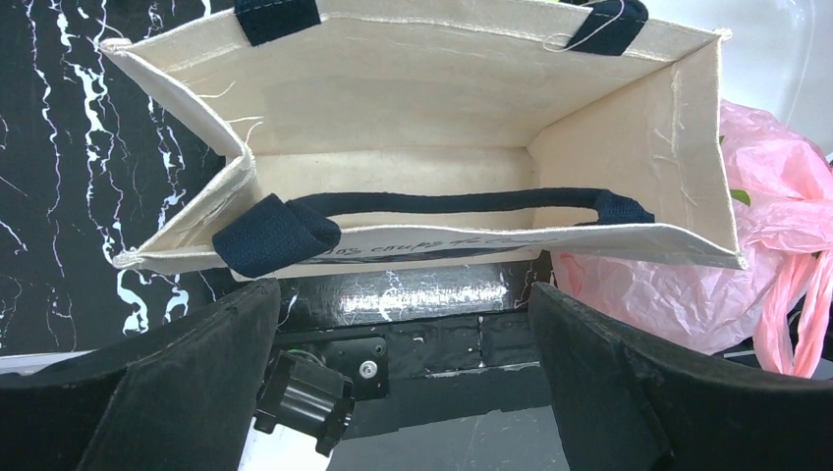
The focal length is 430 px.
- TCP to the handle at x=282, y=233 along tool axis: 4.2 centimetres
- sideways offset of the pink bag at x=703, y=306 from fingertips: right: 23.1 centimetres
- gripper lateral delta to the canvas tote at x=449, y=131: right: 4.4 centimetres
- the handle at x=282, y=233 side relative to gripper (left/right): left
